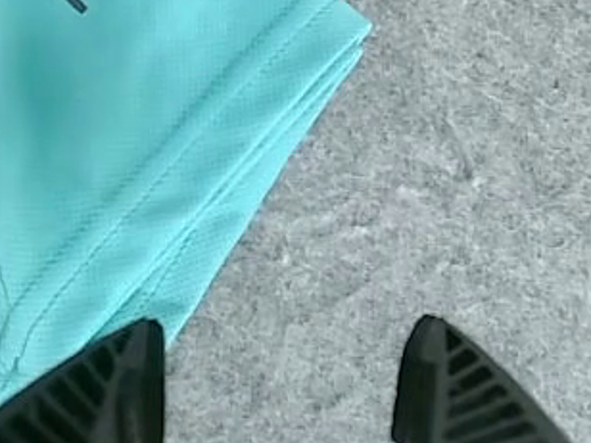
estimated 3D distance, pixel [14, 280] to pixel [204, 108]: 6.1 centimeters.
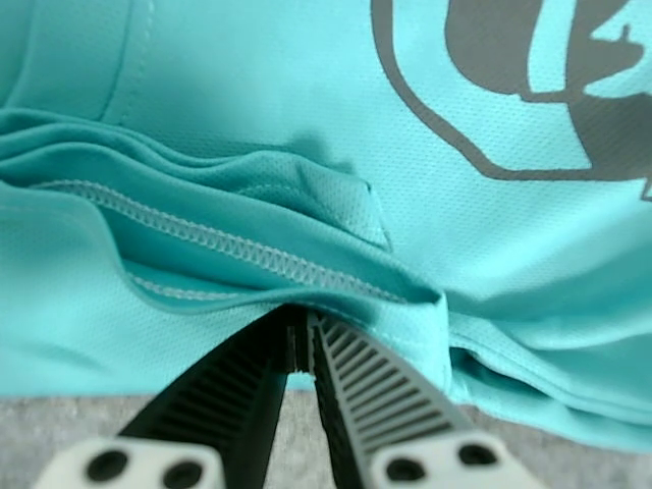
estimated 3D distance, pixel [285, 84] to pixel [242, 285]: 5.3 centimeters.
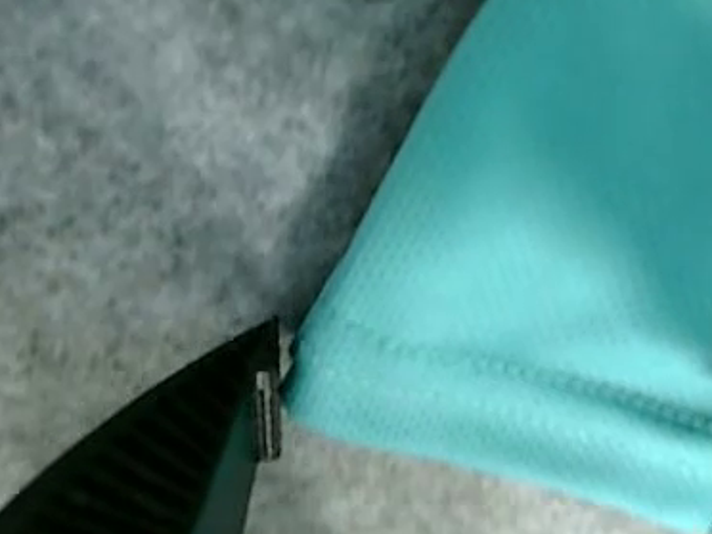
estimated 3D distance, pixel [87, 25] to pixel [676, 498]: 11.0 centimeters.
